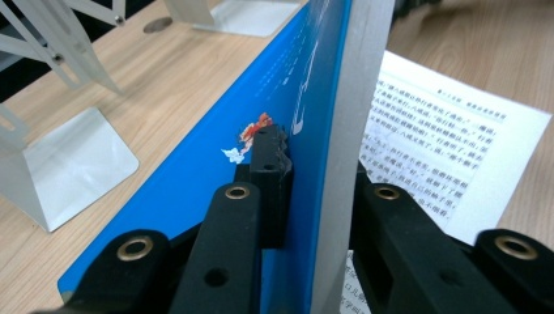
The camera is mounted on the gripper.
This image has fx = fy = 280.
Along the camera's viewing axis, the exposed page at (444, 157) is 172 mm out.
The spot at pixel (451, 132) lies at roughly 175 mm from the camera.
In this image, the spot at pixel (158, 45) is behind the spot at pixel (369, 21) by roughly 324 mm.
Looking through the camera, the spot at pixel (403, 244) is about 58 mm away.
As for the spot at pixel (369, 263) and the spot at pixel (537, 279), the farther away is the spot at pixel (369, 263).
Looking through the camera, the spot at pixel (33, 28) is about 296 mm away.
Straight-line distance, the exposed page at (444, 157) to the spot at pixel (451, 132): 17 mm.
